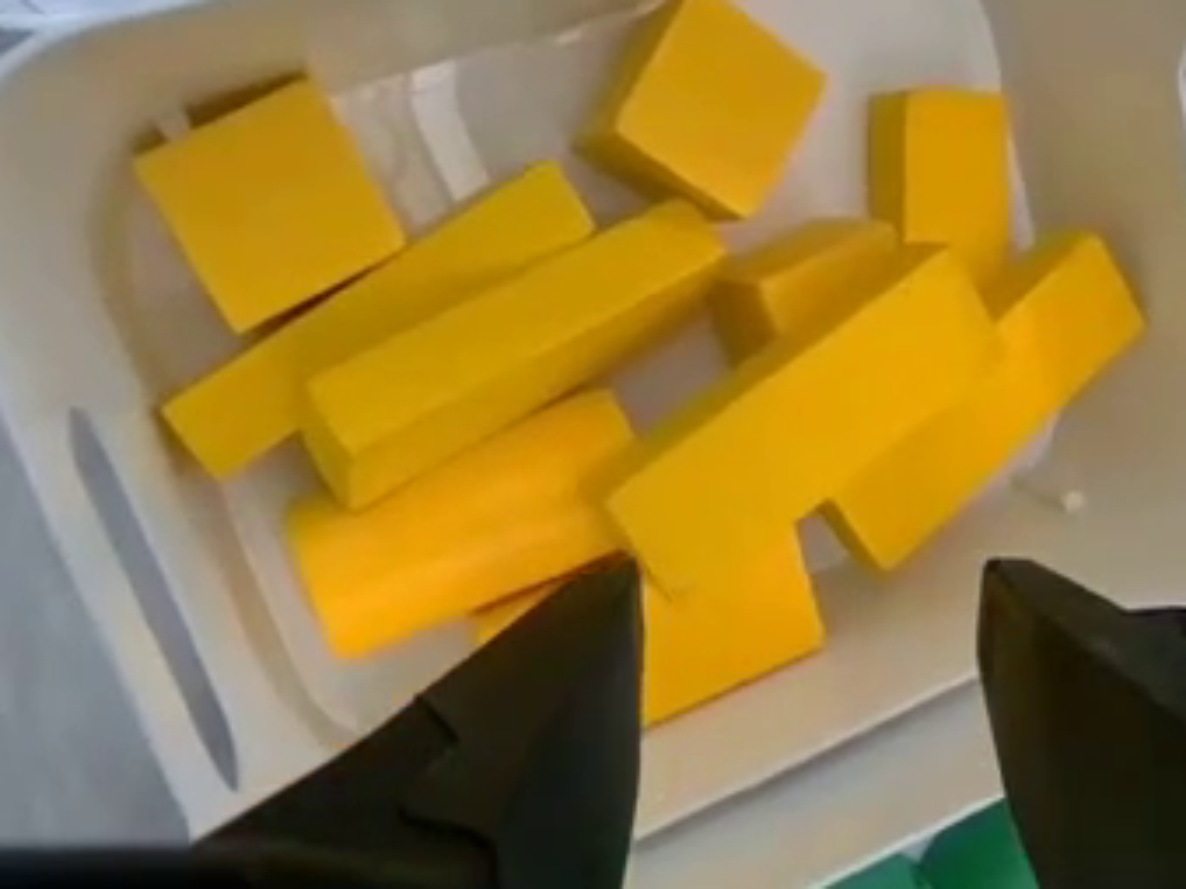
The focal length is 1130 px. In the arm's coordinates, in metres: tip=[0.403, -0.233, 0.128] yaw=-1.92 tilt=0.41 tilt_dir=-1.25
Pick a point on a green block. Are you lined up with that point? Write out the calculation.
Green block: at (977, 869)
Where the gripper would land: (575, 474)
Error right in the picture ≈ 0.101 m
Error up in the picture ≈ -0.103 m
Picture right, in the arm's axes = (cos(yaw), sin(yaw)) = (cos(-1.92), sin(-1.92)) = (-0.342, -0.940)
Picture up, in the arm's axes = (-sin(yaw), cos(yaw)) = (0.940, -0.342)
Move = error right × picture right + error up × picture up = 0.101 × (-0.342, -0.940) + (-0.103) × (0.940, -0.342) = (-0.131, -0.060) m
New position = tip + move = (0.403, -0.233) + (-0.131, -0.060) = (0.272, -0.293) m
Distance to move = √((-0.131)² + (-0.060)²) = 0.144 m
Lined up (within 0.02 m)? 0.144 ≥ 0.02, so no
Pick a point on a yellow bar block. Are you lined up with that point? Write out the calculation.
Yellow bar block: at (526, 222)
Where the gripper would land: (575, 474)
Error right in the picture ≈ -0.006 m
Error up in the picture ≈ 0.043 m
Picture right, in the arm's axes = (cos(yaw), sin(yaw)) = (cos(-1.92), sin(-1.92)) = (-0.342, -0.940)
Picture up, in the arm's axes = (-sin(yaw), cos(yaw)) = (0.940, -0.342)
Move = error right × picture right + error up × picture up = -0.006 × (-0.342, -0.940) + 0.043 × (0.940, -0.342) = (0.042, -0.009) m
New position = tip + move = (0.403, -0.233) + (0.042, -0.009) = (0.445, -0.242) m
Distance to move = √(0.042² + (-0.009)²) = 0.043 m
Lined up (within 0.02 m)? 0.043 ≥ 0.02, so no
